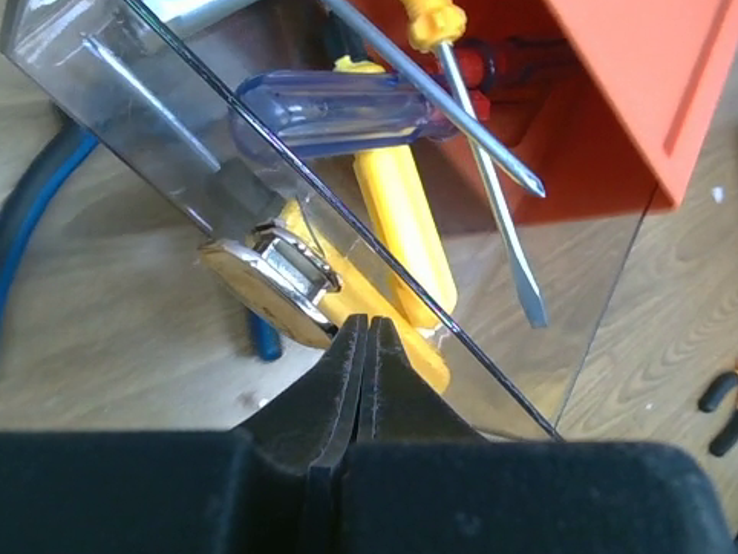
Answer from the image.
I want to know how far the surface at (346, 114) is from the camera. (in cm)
16.6
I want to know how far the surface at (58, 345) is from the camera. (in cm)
21.8
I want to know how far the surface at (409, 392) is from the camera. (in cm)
9.4
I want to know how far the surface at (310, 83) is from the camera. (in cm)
16.3
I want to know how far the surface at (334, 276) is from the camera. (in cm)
15.3
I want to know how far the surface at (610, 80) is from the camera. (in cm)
17.0
